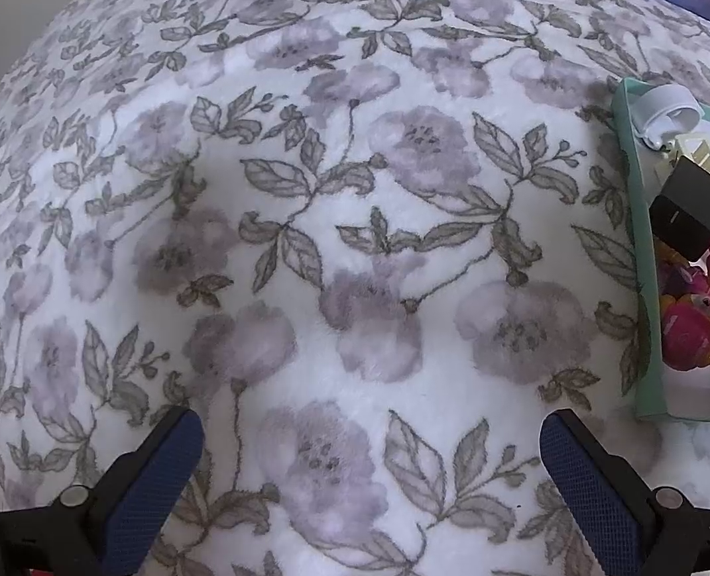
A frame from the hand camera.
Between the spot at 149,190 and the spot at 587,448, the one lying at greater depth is the spot at 149,190.
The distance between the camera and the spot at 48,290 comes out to 25 cm.
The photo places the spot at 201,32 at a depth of 33 cm.
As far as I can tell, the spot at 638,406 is 17 cm from the camera.
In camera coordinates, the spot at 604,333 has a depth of 19 cm.
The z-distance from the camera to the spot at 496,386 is 19 cm.
